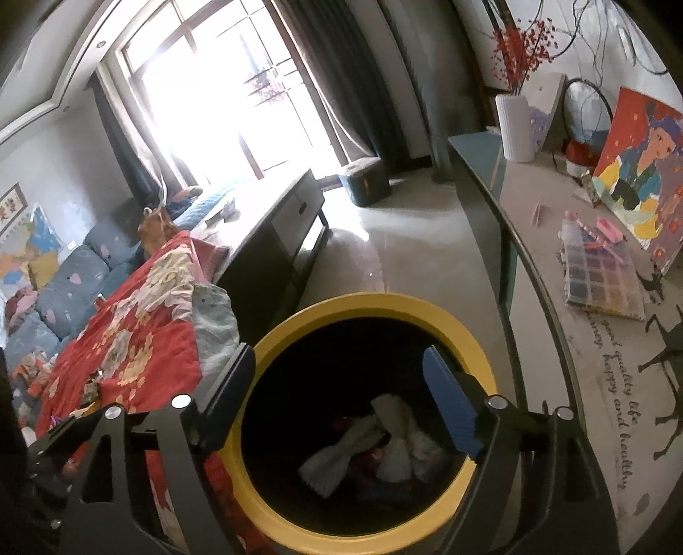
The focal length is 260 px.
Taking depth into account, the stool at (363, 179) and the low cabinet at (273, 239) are 79.8 centimeters apart.
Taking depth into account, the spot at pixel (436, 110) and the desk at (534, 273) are 134.0 centimeters apart.
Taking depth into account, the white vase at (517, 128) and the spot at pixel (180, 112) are 278.4 centimeters apart.
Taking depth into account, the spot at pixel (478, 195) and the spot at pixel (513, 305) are 31.4 centimeters apart.
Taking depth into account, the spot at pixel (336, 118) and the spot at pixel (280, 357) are 169.4 centimeters apart.
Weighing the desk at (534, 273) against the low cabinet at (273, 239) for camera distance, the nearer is the desk.
